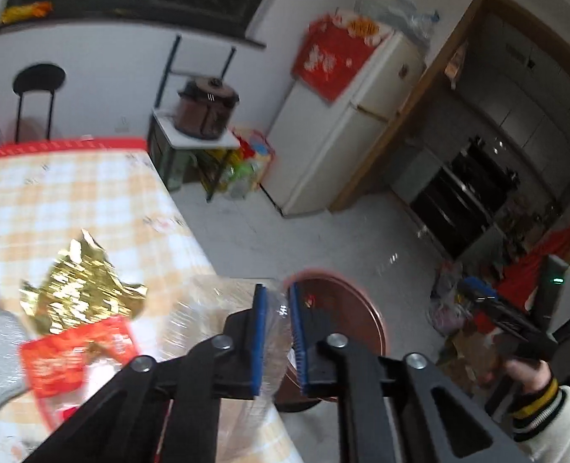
pixel (287, 60) depth = 1.43 meters
pixel (291, 34) distance from lens = 1.26 meters
pixel (429, 165)/pixel (92, 152) closer to camera = pixel (92, 152)
